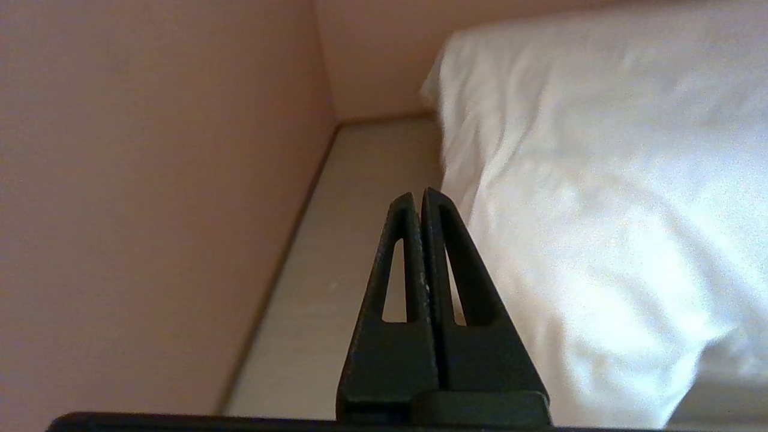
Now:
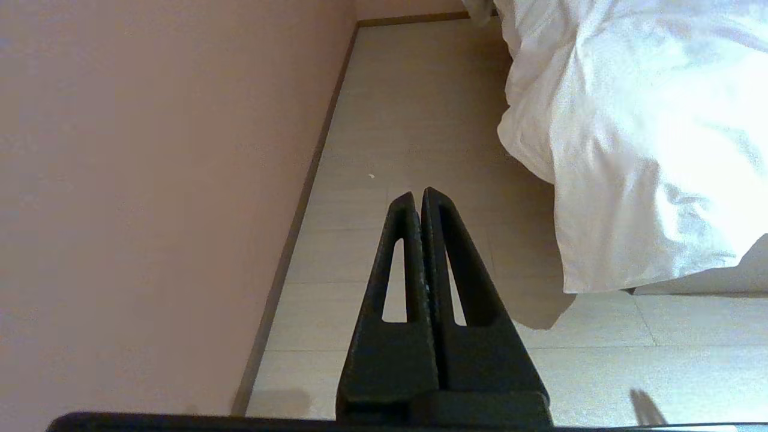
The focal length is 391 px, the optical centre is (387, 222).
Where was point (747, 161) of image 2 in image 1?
[652, 315]
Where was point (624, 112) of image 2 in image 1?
[526, 259]
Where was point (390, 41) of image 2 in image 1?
[366, 142]
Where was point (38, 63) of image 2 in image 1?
out of view
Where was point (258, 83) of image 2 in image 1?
[203, 212]
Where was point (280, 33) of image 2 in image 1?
[235, 159]
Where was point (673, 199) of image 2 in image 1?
[584, 354]
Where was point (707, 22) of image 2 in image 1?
[597, 168]
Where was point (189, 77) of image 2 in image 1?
[109, 229]
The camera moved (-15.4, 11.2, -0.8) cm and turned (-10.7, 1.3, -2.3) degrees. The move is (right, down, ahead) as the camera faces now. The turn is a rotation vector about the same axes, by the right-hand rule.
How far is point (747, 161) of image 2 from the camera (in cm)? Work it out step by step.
Same point in image 1: (652, 315)
Lens distortion: small
Without the rotation = (652, 315) rotated by (10.7, -1.3, 2.3) degrees = (630, 249)
Shift in x = 630 - 747 = -117 px
Pixels from centre = 630 - 387 = 243 px
Depth = (focal length × move right - pixels from centre × move ahead) / shift = (391 × (-15.4) - 243 × (-0.8)) / (-117) = (-6021.4 - (-194.4)) / (-117) = -5827 / (-117) = 49.8 cm
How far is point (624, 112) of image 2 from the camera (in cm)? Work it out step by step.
Same point in image 1: (526, 259)
Lens distortion: small
Without the rotation = (526, 259) rotated by (10.7, -1.3, 2.3) degrees = (516, 191)
Shift in x = 516 - 624 = -108 px
Pixels from centre = 516 - 387 = 129 px
Depth = (focal length × move right - pixels from centre × move ahead) / shift = (391 × (-15.4) - 129 × (-0.8)) / (-108) = (-6021.4 - (-103.2)) / (-108) = -5918.2 / (-108) = 54.8 cm
